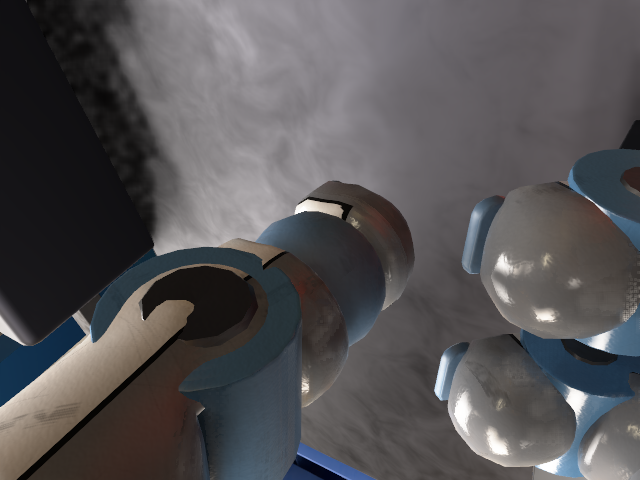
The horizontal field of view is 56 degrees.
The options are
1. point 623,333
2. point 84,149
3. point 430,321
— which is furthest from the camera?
point 84,149

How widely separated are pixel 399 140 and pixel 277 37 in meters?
0.137

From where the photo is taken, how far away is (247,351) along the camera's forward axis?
70mm

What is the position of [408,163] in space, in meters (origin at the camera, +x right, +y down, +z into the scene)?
(0.076, -0.066, 0.513)

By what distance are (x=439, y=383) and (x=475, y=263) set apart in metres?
0.028

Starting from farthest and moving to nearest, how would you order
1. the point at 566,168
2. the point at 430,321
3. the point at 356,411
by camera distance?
the point at 356,411, the point at 430,321, the point at 566,168

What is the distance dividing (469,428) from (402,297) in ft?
1.784

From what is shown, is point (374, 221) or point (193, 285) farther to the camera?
point (374, 221)

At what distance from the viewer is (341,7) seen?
45.5 centimetres

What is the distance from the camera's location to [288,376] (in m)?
0.075

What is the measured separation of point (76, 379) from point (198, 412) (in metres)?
0.014

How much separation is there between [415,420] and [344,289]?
738 millimetres

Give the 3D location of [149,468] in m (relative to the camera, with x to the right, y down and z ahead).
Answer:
(-0.017, 0.023, 0.060)

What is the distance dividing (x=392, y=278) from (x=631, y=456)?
4.4cm

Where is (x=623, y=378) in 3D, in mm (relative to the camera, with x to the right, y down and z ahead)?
(47, 21, 92)

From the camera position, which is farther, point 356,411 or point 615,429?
point 356,411

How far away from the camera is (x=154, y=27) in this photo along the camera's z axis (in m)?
0.598

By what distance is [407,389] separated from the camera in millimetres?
744

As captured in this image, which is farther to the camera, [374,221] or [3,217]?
[3,217]

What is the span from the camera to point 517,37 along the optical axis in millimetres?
391

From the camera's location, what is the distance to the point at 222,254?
85 mm

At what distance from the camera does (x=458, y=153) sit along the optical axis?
0.476 metres

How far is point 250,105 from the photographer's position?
586 mm
